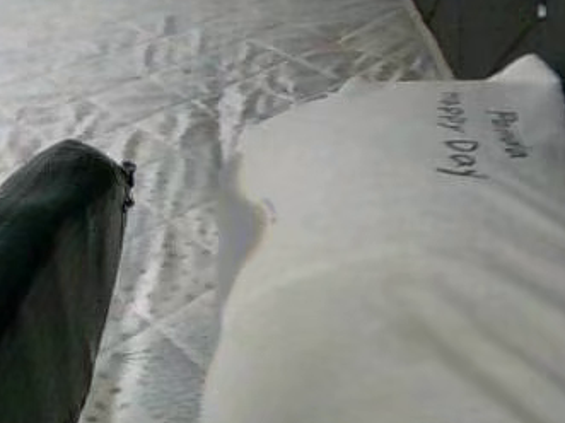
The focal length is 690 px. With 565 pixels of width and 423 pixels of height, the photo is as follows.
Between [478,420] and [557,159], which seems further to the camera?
[557,159]

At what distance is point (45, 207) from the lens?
3.05 inches

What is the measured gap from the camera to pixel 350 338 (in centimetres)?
37.3

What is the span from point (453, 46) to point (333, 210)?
58.1 centimetres

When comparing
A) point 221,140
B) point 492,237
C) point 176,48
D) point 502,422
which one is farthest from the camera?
point 176,48

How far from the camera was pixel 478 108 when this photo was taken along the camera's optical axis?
0.559 meters

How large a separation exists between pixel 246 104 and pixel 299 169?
39.0cm

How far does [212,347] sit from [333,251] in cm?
19.2

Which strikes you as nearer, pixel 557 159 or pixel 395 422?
pixel 395 422

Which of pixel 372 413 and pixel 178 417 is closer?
pixel 372 413

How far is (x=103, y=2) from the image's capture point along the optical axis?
1.162m

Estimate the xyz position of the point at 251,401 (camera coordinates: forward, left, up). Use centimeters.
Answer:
(38.3, 1.6, -10.1)

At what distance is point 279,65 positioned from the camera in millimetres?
979

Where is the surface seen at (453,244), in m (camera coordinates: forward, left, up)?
(0.406, -0.100, -0.019)

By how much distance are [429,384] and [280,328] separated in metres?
0.097

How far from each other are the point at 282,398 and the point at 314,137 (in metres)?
0.245

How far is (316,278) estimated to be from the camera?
0.415 m

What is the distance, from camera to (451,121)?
20.97 inches

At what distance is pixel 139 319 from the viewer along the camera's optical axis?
59.5 cm

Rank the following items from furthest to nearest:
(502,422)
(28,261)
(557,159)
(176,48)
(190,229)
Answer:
1. (176,48)
2. (190,229)
3. (557,159)
4. (502,422)
5. (28,261)

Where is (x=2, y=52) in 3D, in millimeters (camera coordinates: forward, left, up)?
(1001, 404, 231)

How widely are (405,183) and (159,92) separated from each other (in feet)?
1.736

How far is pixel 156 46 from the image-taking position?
40.15 inches
